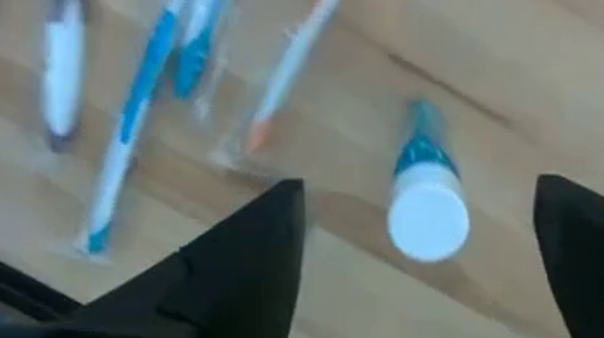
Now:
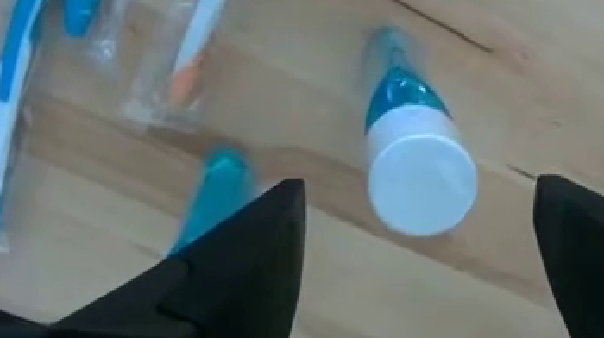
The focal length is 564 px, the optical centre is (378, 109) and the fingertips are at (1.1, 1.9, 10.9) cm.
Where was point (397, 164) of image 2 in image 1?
[408, 203]
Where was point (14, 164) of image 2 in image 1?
[125, 194]
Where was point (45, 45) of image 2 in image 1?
[159, 103]
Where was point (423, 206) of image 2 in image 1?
[426, 235]
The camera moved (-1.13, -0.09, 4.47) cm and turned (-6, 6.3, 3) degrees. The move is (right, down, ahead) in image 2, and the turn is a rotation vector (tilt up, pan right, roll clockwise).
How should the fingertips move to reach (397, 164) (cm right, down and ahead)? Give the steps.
In image 1: (408, 203)
Lens distortion: small
With the camera's turn undone = (408, 203) rotated by (6, -6.3, -3) degrees = (349, 143)
Shift in x = 349 − 397 = -48 px
Pixels from centre = 349 − 378 = -29 px
Depth = (focal length × move right − pixels from centre × move ahead) / shift = (564 × (-1.13) − (-29) × 4.47) / (-48) = (-637.32 − (-129.63)) / (-48) = -507.69 / (-48) = 10.6 cm
Right of the camera = (x − centre x) × depth / focal length = (397 − 378) × 10.6 / 564 = 0.4 cm
Down from the camera = (y − centre y) × depth / focal length = (164 − 109) × 10.6 / 564 = 1.0 cm
From the fingertips = (right, down, depth) − fingertips = (0.4, 1.0, 10.6) − (1.1, 1.9, 10.9) = (-0.7, -0.9, -0.3) cm
Would the fingertips close on that exact spot? yes
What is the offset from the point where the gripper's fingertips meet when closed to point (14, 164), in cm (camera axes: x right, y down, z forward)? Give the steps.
In image 1: (125, 194)
Lens distortion: small, but the point shifts too little to triangulate reliably
Estimated depth ≈ 20.1 cm
Right of the camera ≈ -13.2 cm
Down from the camera ≈ 2.0 cm
From the fingertips = (right, down, depth) − fingertips = (-13.2, 2.0, 20.1) − (1.1, 1.9, 10.9) = (-14.3, 0.1, 9.2) cm
Would the fingertips close on that exact spot? no
